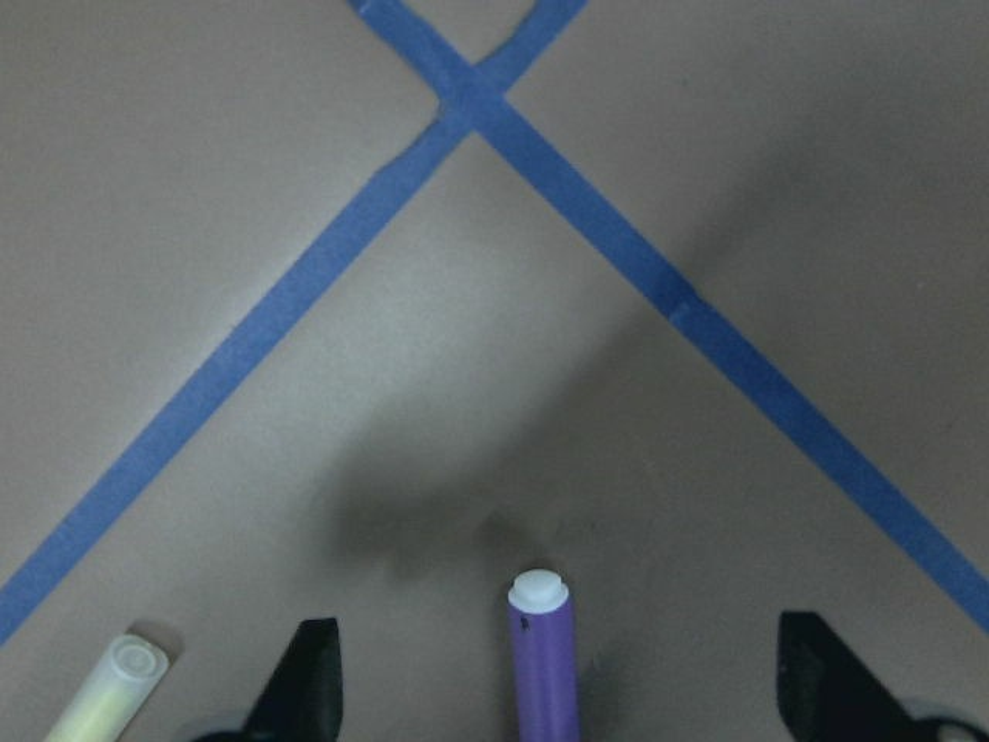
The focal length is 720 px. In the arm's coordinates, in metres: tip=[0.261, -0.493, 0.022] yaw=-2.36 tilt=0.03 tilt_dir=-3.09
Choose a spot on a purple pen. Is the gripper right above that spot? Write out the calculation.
Purple pen: pixel (543, 656)
Spot straight below the gripper: (548, 600)
Gap right in the picture ≈ -0.001 m
Gap up in the picture ≈ -0.014 m
Picture right, in the arm's axes = (cos(yaw), sin(yaw)) = (cos(-2.36), sin(-2.36)) = (-0.710, -0.704)
Picture up, in the arm's axes = (-sin(yaw), cos(yaw)) = (0.704, -0.710)
Move = gap right × picture right + gap up × picture up = -0.001 × (-0.710, -0.704) + (-0.014) × (0.704, -0.710) = (-0.009, 0.011) m
Goal = tip + move = (0.261, -0.493) + (-0.009, 0.011) = (0.252, -0.482) m
Length of the move = √((-0.009)² + 0.011²) = 0.014 m
Lined up (within 0.02 m)? 0.014 < 0.02, so yes
